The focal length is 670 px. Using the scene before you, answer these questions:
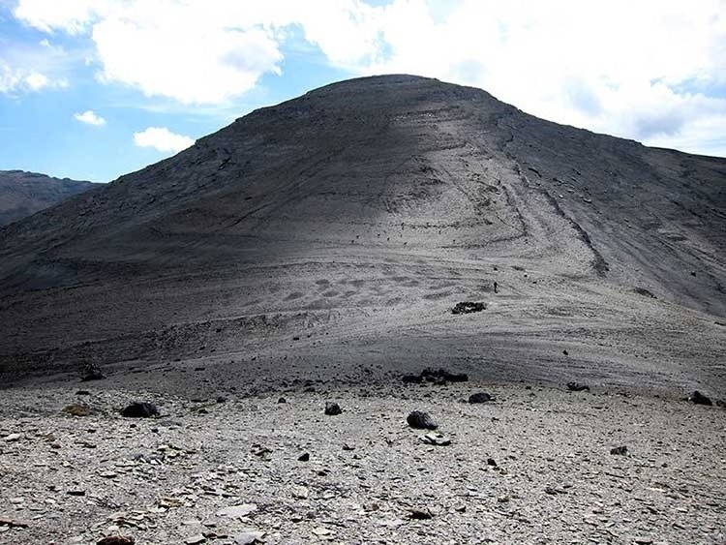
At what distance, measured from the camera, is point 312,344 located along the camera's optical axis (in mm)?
14102

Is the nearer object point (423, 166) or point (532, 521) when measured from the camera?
point (532, 521)

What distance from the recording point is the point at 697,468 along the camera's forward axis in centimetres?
702

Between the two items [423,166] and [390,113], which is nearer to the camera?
[423,166]

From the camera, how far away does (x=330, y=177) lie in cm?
2953

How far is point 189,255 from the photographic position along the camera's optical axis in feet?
76.3

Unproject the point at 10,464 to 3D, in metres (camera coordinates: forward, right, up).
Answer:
(5.48, -2.90, -1.57)

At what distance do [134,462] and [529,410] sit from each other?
217 inches

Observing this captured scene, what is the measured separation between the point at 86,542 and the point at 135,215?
27.4 meters

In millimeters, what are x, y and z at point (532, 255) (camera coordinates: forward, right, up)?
(22734, 5790, 594)

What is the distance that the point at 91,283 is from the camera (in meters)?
22.1

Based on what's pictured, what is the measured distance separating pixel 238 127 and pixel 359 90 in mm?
7996

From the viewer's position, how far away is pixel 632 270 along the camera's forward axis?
22922mm

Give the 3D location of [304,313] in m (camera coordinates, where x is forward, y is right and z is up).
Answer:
(16.88, -1.48, -1.03)

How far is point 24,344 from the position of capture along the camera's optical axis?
17234 mm

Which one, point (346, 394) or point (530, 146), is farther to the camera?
point (530, 146)

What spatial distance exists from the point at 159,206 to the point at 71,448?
25.6 m

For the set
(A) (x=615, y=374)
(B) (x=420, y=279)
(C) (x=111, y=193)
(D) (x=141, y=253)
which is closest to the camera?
(A) (x=615, y=374)

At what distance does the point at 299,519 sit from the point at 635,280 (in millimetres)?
19423

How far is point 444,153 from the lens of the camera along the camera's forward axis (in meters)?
31.5

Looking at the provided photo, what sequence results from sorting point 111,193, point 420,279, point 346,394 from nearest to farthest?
point 346,394 < point 420,279 < point 111,193

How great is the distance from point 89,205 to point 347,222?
52.3 feet

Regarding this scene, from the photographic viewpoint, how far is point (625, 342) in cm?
1420
